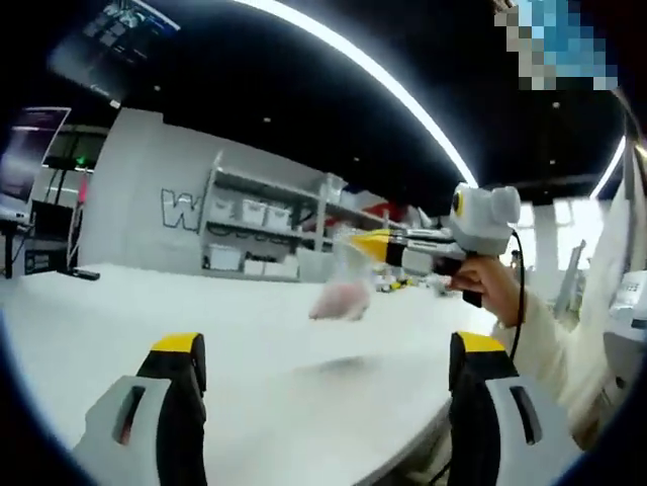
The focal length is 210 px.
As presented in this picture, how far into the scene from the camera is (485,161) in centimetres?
283.0

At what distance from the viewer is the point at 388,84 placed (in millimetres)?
1452

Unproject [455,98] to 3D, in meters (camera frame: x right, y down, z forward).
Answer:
(1.594, -1.764, 1.853)

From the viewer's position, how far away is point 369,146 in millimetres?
3086

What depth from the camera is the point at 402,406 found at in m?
0.136

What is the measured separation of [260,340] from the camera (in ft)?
1.014

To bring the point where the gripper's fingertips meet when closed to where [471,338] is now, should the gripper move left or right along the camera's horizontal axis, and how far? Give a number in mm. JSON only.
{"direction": "right", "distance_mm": 77}

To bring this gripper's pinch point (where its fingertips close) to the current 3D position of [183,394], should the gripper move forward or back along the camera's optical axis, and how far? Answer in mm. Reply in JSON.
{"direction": "back", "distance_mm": 75}

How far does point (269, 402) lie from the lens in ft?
0.466

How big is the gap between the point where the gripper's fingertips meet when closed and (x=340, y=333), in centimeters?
28.8

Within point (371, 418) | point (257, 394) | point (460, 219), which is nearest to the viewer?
point (371, 418)

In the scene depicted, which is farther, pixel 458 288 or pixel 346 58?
pixel 346 58

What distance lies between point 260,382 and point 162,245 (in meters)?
2.718

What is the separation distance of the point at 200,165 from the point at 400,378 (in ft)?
10.388

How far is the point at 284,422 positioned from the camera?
0.116 metres

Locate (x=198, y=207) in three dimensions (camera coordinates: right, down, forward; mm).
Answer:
(-1683, -454, 2441)

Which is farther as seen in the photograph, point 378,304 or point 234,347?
point 378,304

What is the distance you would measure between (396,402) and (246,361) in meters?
0.178

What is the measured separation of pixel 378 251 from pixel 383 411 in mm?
176

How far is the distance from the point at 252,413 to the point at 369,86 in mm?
2776

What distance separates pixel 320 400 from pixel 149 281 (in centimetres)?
99.3

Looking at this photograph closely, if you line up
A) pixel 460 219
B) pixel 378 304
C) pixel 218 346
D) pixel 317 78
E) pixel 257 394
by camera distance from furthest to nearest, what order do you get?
pixel 317 78 → pixel 378 304 → pixel 218 346 → pixel 460 219 → pixel 257 394

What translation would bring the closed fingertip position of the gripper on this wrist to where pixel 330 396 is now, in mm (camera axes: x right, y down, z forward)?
(6, 93, 37)

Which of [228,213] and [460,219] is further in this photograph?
[228,213]

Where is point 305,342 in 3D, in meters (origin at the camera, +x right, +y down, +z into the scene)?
(-0.034, 0.164, 0.320)

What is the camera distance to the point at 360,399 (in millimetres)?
155

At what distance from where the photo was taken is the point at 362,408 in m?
0.140
